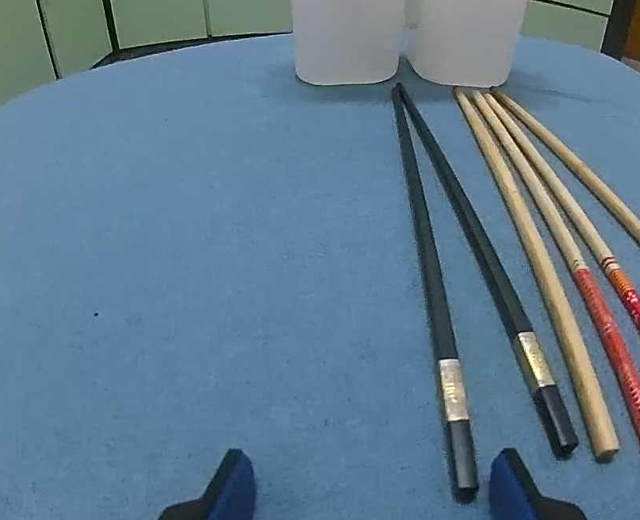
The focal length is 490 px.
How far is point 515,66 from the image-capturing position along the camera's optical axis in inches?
12.78

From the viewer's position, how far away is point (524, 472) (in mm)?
95

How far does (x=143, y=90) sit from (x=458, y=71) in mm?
207

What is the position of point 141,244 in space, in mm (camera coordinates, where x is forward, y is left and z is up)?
(188, 72, 8)

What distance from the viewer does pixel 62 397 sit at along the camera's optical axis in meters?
0.138

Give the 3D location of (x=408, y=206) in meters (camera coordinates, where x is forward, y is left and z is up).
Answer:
(0.195, -0.035, 0.022)

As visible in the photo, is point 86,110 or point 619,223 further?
point 86,110

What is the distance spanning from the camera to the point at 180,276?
17.3 cm

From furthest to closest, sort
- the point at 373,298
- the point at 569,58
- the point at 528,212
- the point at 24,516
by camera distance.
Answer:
the point at 569,58, the point at 528,212, the point at 373,298, the point at 24,516

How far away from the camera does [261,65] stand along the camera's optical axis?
12.67 inches

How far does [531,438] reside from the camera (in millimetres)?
119

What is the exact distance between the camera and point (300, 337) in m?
0.149

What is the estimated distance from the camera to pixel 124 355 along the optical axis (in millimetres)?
149

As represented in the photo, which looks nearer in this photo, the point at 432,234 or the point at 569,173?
the point at 432,234

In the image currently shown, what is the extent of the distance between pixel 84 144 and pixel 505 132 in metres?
0.235

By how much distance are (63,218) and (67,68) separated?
1811 mm

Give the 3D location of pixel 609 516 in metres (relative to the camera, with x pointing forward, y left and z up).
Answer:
(0.099, -0.076, -0.066)

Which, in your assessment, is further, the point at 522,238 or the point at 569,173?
the point at 569,173

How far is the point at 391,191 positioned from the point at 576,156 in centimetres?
11.0

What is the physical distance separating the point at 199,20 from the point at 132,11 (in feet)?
1.038

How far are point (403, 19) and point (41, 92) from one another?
0.294 meters

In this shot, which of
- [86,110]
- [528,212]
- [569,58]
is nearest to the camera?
[528,212]

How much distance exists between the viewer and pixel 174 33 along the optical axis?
1853mm
